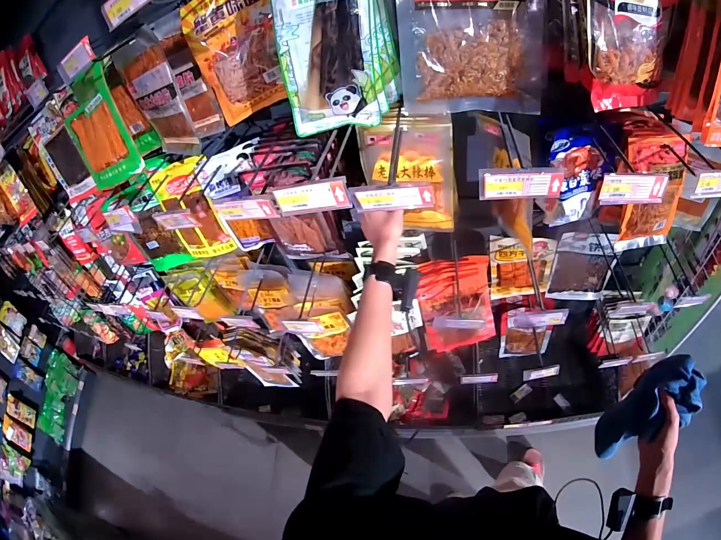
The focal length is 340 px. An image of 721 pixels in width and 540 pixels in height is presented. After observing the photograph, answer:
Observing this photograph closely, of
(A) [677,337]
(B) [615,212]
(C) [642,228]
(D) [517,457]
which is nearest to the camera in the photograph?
(C) [642,228]

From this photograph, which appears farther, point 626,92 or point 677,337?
point 677,337

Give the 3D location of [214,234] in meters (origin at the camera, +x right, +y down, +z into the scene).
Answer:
(-0.366, -0.080, 0.790)

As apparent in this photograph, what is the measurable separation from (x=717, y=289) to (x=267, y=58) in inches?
43.85

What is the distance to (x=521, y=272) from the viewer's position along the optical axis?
2.711 feet

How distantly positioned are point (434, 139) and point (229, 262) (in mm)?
679

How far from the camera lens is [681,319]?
68.5cm

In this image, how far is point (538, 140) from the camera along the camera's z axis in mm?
503

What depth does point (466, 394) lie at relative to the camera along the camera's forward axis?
1315 millimetres

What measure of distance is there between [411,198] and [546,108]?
307 mm

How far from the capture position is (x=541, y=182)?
34.3 centimetres

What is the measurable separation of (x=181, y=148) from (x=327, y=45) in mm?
375

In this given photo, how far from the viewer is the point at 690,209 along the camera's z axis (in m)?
0.505

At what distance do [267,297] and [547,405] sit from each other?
120.7 centimetres

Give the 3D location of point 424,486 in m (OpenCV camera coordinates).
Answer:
(0.250, 1.078, 1.434)

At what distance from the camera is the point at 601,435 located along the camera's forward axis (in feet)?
1.415

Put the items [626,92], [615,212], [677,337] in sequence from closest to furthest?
1. [626,92]
2. [615,212]
3. [677,337]

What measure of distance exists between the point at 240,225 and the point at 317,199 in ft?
1.293

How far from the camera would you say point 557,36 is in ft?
1.237

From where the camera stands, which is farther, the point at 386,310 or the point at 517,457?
the point at 517,457

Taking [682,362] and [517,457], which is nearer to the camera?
[682,362]

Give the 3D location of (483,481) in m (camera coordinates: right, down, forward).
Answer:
(0.484, 0.957, 1.243)

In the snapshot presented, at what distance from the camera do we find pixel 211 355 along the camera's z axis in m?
1.260
